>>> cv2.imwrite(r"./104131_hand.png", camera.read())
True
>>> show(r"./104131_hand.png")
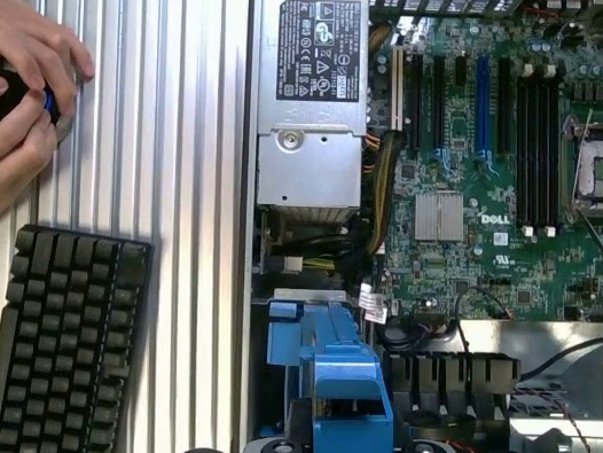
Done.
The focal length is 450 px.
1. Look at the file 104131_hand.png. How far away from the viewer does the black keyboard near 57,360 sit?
~39.2 cm
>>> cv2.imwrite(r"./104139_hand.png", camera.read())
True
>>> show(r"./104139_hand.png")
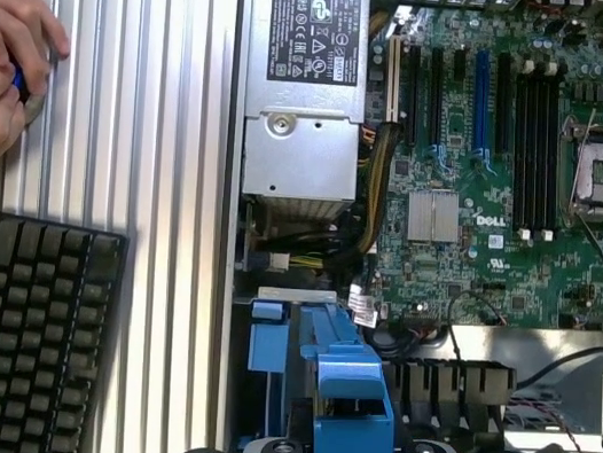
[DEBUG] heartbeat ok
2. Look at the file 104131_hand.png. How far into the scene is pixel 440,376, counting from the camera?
~33.4 cm
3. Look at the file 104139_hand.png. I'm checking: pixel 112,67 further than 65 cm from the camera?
nope
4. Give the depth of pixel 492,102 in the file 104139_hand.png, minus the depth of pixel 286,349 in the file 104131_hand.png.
12.8 cm
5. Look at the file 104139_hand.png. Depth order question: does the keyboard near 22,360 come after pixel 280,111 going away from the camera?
yep
